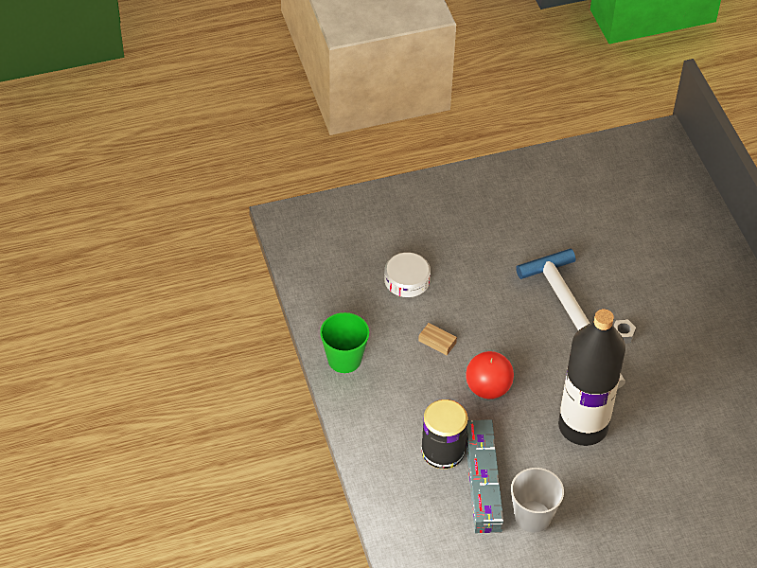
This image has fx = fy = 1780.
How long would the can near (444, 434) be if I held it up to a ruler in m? I make the can near (444, 434) about 0.12 m.
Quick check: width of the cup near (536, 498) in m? It measures about 0.08 m.
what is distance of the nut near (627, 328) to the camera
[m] Maybe 3.23 m.
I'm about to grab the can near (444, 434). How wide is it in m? 0.07 m or so.
